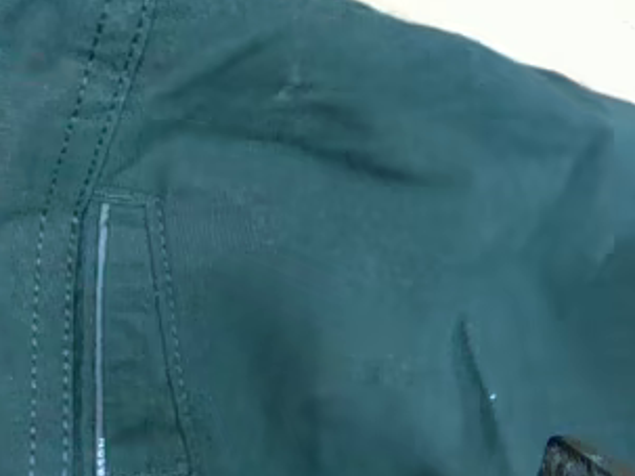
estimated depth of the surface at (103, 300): 6 inches
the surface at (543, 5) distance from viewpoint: 13 inches
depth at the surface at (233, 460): 7 inches
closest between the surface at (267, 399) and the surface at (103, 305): the surface at (103, 305)
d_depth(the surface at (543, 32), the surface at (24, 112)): 7 inches
